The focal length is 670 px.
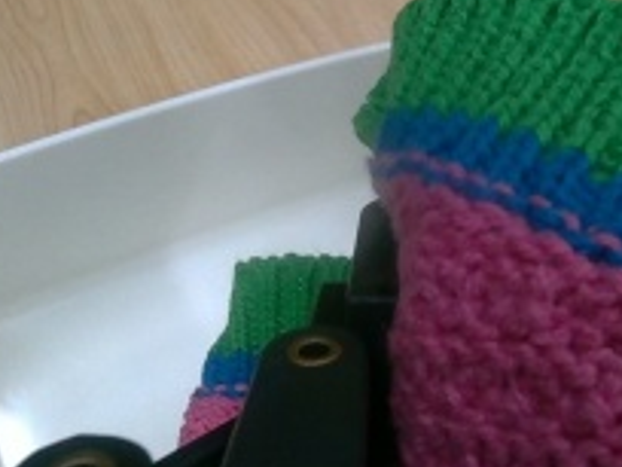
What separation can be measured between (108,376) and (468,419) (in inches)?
9.21

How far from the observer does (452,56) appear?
0.270 feet

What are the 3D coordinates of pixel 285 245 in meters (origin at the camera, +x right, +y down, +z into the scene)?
(-0.011, 0.005, 0.300)

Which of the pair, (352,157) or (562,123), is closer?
(562,123)

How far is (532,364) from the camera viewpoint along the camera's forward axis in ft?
0.208

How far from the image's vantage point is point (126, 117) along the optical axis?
21.1 cm

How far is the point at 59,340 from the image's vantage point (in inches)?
11.02

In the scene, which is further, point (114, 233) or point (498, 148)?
point (114, 233)

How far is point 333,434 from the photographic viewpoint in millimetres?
65

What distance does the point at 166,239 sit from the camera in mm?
289

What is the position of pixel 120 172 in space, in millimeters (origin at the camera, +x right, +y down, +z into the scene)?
(-63, -21, 233)

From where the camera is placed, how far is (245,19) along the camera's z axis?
34.3 cm

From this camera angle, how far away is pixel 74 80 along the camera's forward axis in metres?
0.324

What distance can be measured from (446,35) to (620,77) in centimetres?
2.3

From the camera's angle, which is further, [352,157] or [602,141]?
[352,157]

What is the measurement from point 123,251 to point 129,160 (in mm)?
64

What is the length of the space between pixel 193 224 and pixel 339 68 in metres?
0.098

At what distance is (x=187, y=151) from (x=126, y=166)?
2.1 centimetres

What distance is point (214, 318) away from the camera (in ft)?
0.944

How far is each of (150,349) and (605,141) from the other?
0.240 m

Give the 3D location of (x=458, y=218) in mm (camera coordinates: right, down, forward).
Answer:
(17, -2, 74)
